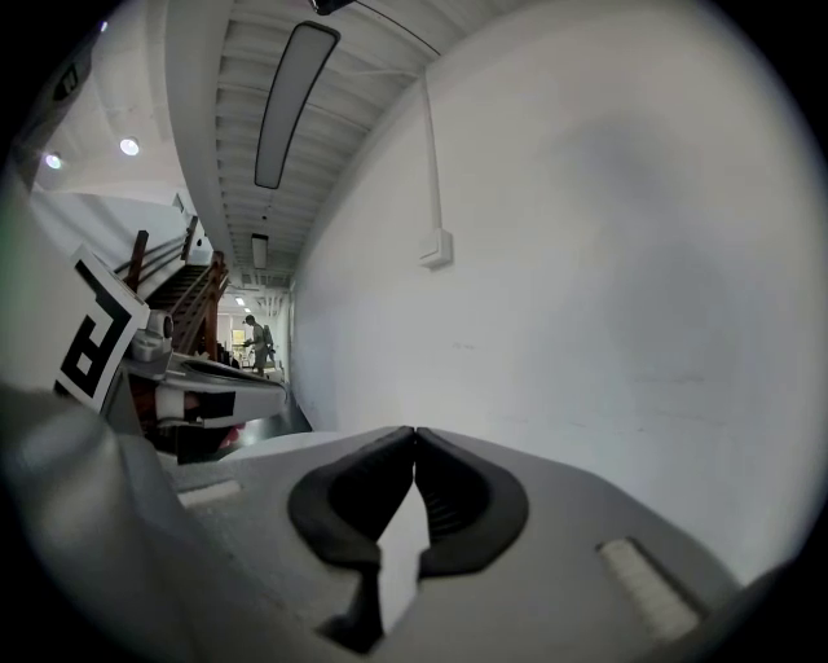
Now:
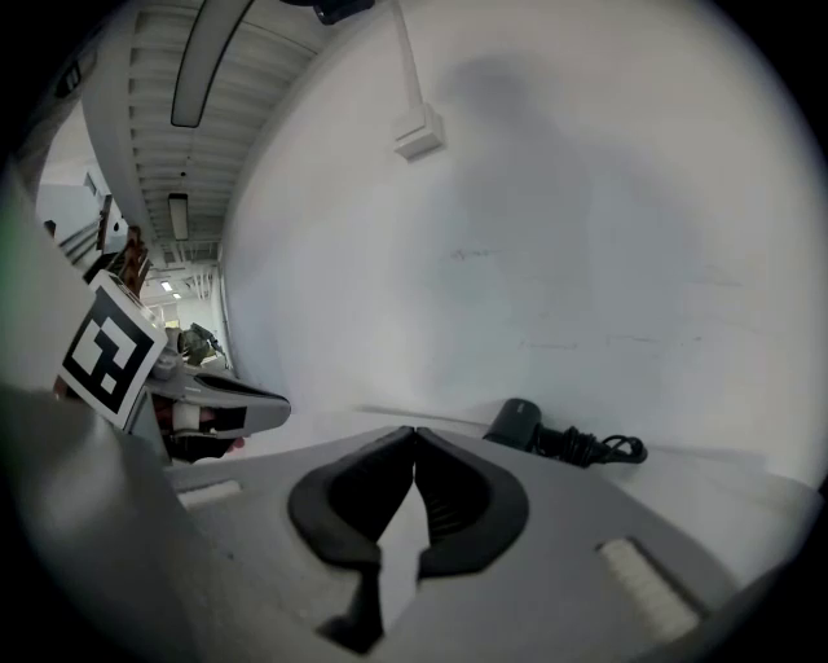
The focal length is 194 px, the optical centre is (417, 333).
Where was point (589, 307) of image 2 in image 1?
[537, 394]
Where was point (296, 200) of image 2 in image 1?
[359, 271]
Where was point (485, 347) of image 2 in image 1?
[469, 410]
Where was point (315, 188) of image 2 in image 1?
[372, 268]
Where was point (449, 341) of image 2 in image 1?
[448, 401]
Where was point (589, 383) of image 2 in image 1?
[537, 449]
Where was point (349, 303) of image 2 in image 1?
[390, 361]
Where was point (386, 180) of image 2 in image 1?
[417, 280]
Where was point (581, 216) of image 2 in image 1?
[537, 327]
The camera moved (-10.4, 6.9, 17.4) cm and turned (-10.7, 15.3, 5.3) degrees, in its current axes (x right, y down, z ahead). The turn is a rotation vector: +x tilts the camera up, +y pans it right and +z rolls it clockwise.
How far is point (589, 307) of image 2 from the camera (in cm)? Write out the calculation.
Same point in image 1: (537, 394)
Lens distortion: too large to triangulate
Depth by eye ≈ 22.4 cm
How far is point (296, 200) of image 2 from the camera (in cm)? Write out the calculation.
Same point in image 1: (359, 271)
Lens distortion: too large to triangulate
Depth by eye ≈ 58.0 cm
